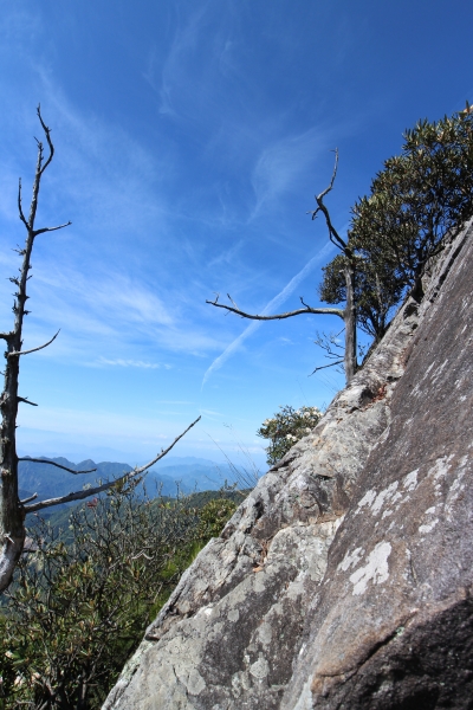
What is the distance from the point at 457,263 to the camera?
17.4 ft

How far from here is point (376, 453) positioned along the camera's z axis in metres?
3.37

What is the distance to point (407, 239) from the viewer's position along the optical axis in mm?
8688

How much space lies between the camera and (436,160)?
7.85 meters

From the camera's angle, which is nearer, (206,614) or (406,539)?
(406,539)

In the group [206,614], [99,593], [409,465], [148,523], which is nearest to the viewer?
[409,465]

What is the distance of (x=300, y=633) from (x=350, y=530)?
788mm

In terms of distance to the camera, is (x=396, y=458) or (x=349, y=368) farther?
(x=349, y=368)

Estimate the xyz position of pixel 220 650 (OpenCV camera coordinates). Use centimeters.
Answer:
(-12, 218, 276)

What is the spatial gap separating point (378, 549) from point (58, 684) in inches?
178

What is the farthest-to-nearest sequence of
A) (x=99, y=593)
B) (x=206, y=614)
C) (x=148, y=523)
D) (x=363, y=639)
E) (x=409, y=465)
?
(x=148, y=523) → (x=99, y=593) → (x=206, y=614) → (x=409, y=465) → (x=363, y=639)

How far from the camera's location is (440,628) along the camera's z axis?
158cm

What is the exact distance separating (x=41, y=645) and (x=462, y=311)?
636 centimetres

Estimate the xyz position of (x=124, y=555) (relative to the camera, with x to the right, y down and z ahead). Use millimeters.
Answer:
(-1789, 3208, 5973)

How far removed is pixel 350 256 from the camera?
9.69 m

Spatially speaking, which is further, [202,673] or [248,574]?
[248,574]

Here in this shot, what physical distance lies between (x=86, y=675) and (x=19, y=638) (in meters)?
1.07

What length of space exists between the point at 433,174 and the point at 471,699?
8.94 meters

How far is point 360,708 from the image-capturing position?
1.73m

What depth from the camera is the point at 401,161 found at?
28.1 feet

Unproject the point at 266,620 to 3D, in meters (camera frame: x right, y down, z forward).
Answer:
(0.23, 2.01, 2.82)

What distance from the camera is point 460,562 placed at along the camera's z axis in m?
1.66

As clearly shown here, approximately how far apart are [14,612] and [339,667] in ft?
20.6
